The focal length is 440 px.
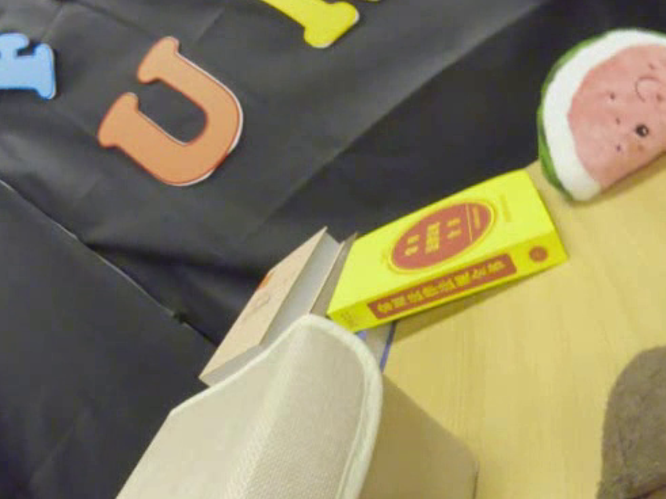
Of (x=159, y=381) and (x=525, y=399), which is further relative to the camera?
(x=159, y=381)

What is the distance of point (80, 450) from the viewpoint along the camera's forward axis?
2.422ft

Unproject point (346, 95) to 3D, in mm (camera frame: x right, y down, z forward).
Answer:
(34, -312, 721)

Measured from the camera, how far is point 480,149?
696 millimetres

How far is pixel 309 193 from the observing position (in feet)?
2.725

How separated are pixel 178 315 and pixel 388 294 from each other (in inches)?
30.92

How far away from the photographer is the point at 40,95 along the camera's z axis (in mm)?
856

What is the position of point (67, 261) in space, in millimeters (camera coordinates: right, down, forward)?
(-661, 2, 961)

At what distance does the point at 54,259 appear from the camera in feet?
3.101

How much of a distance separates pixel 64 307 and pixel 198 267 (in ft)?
1.147

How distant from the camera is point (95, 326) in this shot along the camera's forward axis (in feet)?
3.014

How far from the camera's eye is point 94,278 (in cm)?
98.0

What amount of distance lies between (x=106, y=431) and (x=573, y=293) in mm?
947

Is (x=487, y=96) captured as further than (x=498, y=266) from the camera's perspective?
Yes

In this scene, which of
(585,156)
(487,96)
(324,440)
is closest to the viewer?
(324,440)

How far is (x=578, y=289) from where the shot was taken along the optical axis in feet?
1.102

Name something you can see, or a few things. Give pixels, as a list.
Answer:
- storage box (423, 477)

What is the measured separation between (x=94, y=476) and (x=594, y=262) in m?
1.009
